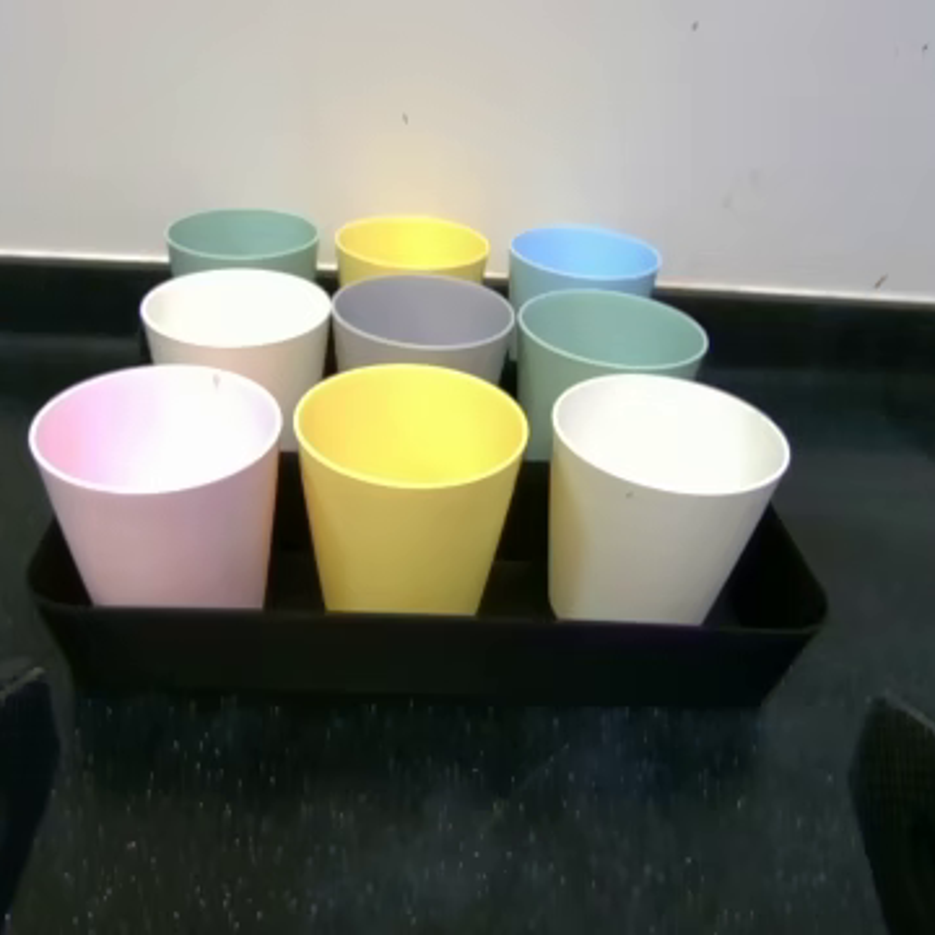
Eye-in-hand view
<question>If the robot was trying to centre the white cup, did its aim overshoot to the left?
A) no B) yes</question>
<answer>B</answer>
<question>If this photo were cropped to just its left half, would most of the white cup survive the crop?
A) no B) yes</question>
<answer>A</answer>
